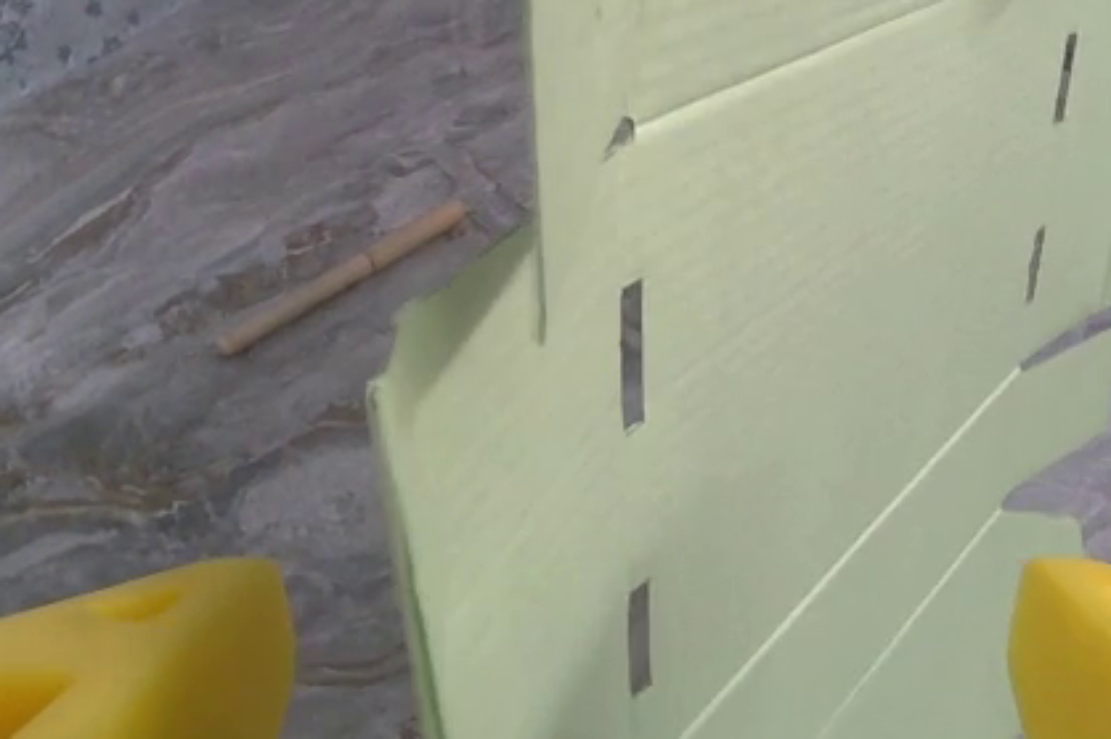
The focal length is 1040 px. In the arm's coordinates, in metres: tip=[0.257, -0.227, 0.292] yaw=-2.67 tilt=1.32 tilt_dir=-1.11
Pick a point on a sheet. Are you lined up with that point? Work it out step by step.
Sheet: pixel (833, 279)
Spot straight below the gripper: below the image
Gap right in the image ≈ 0.030 m
Gap up in the image ≈ 0.067 m
Image right, in the arm's axes = (cos(yaw), sin(yaw)) = (cos(-2.67), sin(-2.67)) = (-0.891, -0.454)
Image up, in the arm's axes = (-sin(yaw), cos(yaw)) = (0.454, -0.891)
Move = gap right × image right + gap up × image up = 0.030 × (-0.891, -0.454) + 0.067 × (0.454, -0.891) = (0.004, -0.073) m
Target = tip + move = (0.257, -0.227) + (0.004, -0.073) = (0.261, -0.300) m
Distance to move = √(0.004² + (-0.073)²) = 0.073 m
Lined up (within 0.02 m)? 0.073 ≥ 0.02, so no
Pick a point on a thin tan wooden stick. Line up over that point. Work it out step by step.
Thin tan wooden stick: pixel (343, 279)
Spot straight below the gripper: below the image
Gap right in the image ≈ -0.132 m
Gap up in the image ≈ 0.319 m
Image right, in the arm's axes = (cos(yaw), sin(yaw)) = (cos(-2.67), sin(-2.67)) = (-0.891, -0.454)
Image up, in the arm's axes = (-sin(yaw), cos(yaw)) = (0.454, -0.891)
Move = gap right × image right + gap up × image up = -0.132 × (-0.891, -0.454) + 0.319 × (0.454, -0.891) = (0.262, -0.224) m
Target = tip + move = (0.257, -0.227) + (0.262, -0.224) = (0.519, -0.451) m
Distance to move = √(0.262² + (-0.224)²) = 0.345 m
Already lined up (within 0.02 m)? 0.345 ≥ 0.02, so no
